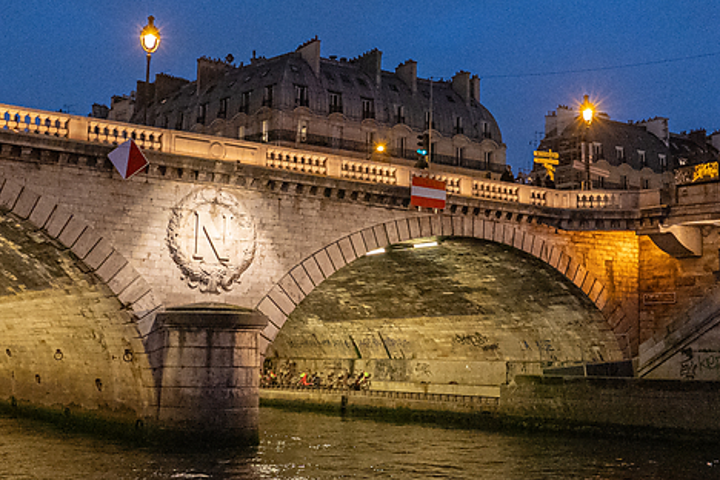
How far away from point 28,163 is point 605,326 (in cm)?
2045

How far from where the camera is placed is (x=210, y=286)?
2569cm

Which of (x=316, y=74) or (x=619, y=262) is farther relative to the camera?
(x=316, y=74)

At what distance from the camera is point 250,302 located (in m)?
26.3

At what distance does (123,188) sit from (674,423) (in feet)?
51.3

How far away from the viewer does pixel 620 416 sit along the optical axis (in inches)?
1066

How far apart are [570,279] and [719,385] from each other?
8.58m

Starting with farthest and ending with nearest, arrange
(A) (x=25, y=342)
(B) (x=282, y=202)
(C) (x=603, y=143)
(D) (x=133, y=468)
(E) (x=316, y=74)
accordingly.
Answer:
1. (C) (x=603, y=143)
2. (E) (x=316, y=74)
3. (A) (x=25, y=342)
4. (B) (x=282, y=202)
5. (D) (x=133, y=468)

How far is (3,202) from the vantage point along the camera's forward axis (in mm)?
22385

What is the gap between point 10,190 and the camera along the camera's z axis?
73.7ft

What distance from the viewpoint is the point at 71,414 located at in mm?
30199

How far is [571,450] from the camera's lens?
24.9m

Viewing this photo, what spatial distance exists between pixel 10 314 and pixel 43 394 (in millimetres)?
3042

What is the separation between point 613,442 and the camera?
2656 centimetres

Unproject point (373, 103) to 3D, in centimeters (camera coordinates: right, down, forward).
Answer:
(96, -995, 6899)

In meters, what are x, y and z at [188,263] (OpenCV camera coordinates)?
(-4.51, 0.61, 25.23)

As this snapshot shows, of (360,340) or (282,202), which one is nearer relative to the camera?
(282,202)

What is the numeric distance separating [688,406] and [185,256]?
1374cm

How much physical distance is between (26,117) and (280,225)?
7459mm

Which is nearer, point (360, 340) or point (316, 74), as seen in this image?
point (360, 340)

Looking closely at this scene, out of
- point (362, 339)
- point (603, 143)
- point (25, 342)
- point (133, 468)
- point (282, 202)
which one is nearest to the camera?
point (133, 468)

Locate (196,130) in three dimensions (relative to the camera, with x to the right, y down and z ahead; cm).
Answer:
(-1220, -822, 7074)

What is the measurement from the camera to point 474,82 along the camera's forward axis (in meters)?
78.5
